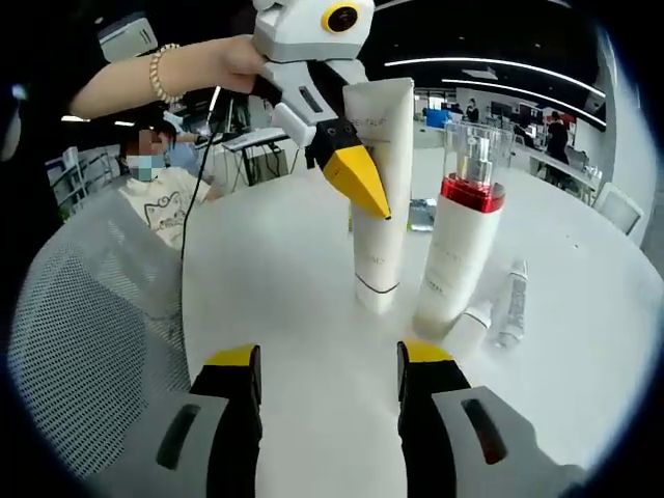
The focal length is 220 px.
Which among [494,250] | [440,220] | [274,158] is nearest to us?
[440,220]

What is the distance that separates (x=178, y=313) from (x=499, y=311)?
350mm

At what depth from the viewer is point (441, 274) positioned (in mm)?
139

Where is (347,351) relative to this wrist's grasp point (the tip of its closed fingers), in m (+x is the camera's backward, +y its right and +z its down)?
(-0.042, 0.004, 0.030)

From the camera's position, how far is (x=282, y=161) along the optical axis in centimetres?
195.2

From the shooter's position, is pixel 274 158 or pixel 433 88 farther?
pixel 433 88

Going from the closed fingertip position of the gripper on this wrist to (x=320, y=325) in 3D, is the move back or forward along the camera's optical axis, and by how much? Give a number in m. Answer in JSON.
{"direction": "forward", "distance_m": 0.067}

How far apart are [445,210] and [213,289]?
0.858ft

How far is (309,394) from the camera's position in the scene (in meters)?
0.140

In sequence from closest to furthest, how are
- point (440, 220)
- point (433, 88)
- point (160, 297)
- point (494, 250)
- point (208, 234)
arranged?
point (440, 220) → point (160, 297) → point (494, 250) → point (208, 234) → point (433, 88)

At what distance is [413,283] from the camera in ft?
0.738

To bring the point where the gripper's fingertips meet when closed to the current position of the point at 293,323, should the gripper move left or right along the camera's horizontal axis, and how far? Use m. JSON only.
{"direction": "left", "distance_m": 0.045}

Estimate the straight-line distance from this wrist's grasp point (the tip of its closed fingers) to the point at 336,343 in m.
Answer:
0.056

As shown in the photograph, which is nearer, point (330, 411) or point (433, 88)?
point (330, 411)

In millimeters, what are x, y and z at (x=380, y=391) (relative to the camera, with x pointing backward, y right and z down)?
(-136, 38, 106)

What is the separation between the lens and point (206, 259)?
0.301 meters

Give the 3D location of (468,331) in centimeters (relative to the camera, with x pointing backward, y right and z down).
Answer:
(-13.6, 10.7, 6.3)

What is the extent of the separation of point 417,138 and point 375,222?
277.8cm

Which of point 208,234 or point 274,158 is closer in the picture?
point 208,234

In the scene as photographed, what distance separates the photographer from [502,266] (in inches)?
8.79

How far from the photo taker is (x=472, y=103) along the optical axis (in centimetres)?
363.7

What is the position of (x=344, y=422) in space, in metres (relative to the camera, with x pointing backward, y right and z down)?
(-0.119, 0.011, 0.122)

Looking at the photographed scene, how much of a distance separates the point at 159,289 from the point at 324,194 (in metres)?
0.365

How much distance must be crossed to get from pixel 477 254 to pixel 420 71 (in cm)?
617.6

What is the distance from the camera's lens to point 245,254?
30.3 cm

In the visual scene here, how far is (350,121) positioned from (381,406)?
19.9 centimetres

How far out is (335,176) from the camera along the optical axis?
0.410 feet
